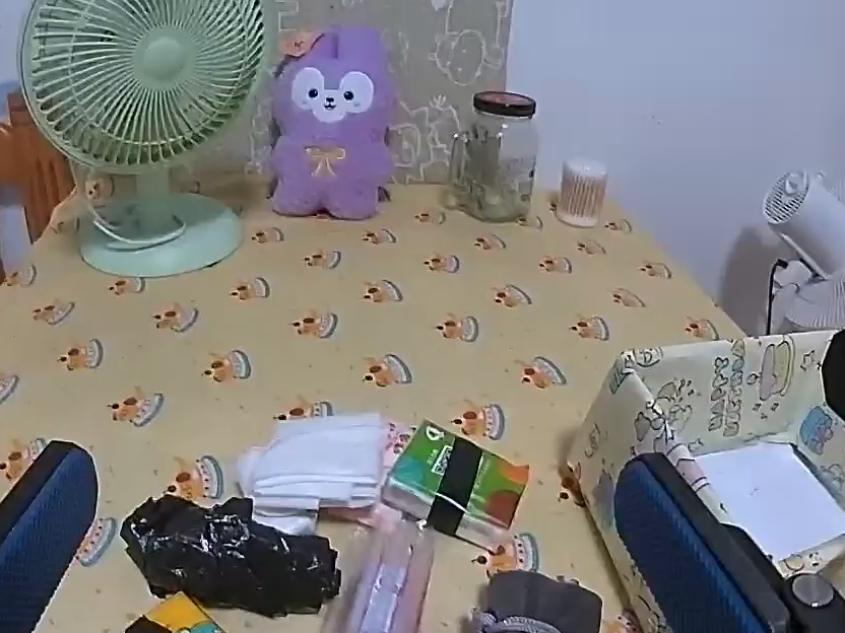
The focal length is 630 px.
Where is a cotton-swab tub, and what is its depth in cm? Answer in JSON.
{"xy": [585, 192], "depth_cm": 69.9}
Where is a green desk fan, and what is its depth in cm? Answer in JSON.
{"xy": [148, 98], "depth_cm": 47.5}
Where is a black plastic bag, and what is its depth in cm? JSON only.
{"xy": [232, 555], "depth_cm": 26.7}
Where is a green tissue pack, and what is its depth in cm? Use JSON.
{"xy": [453, 484], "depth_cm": 32.4}
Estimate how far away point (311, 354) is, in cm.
49.3
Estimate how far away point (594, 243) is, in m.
0.702
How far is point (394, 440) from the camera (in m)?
0.375
